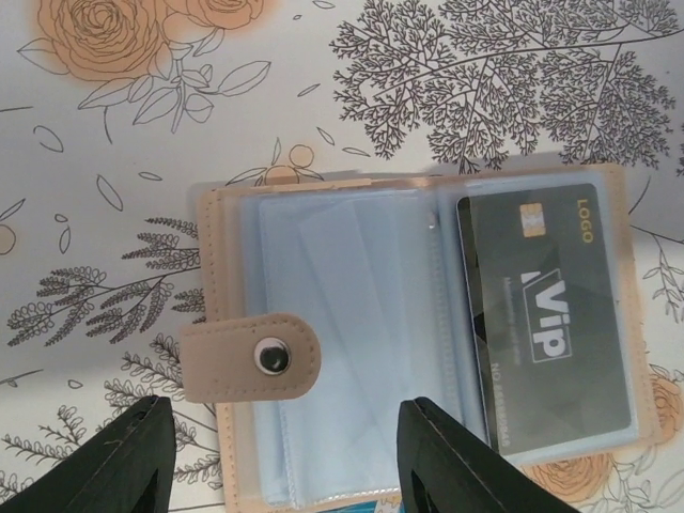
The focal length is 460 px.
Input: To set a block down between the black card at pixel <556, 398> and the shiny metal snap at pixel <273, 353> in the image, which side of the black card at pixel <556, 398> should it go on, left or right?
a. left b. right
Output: a. left
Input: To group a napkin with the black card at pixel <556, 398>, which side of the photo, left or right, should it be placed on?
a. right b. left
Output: a. right
